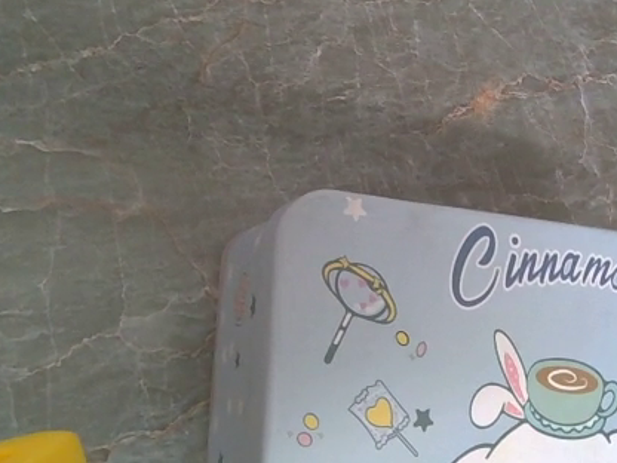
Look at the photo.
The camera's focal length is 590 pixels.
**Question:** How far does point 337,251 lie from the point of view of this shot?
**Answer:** ~0.144 m

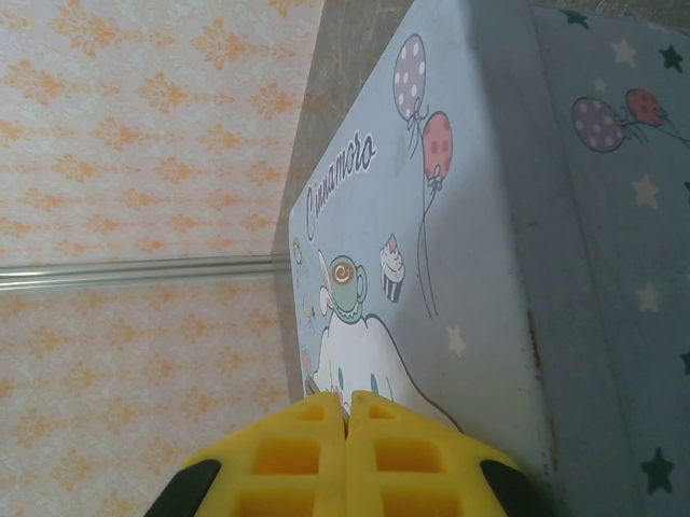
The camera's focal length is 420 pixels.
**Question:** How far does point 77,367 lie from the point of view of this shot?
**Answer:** ~0.723 m

